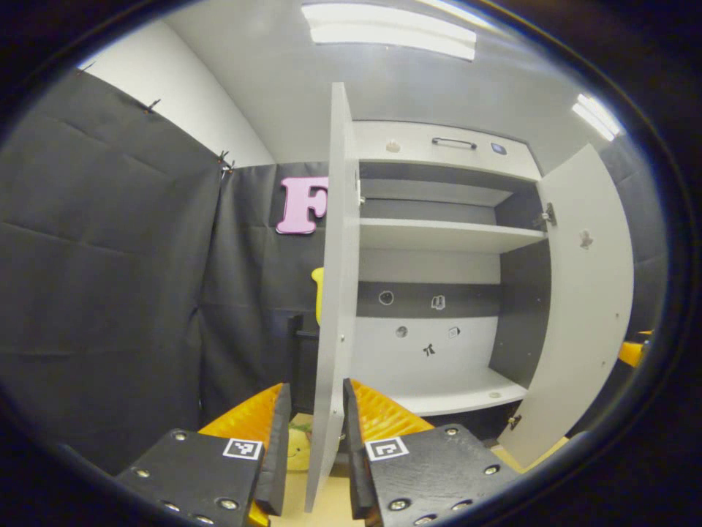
Of the shelf at x=447, y=236 and the spot at pixel x=266, y=317, the more distant from the viewpoint is the spot at pixel x=266, y=317.
The estimated depth of the shoe cabinet at x=433, y=146 from the camera is 47.8 cm.
Weighing the spot at pixel x=503, y=249 against the spot at pixel x=360, y=104 for camera distance, the nearer is the spot at pixel x=503, y=249.
The spot at pixel x=266, y=317 and the shoe cabinet at x=433, y=146 sit about 89.9 cm from each other.
The spot at pixel x=275, y=171 appears at a camera distance of 105.9 cm.
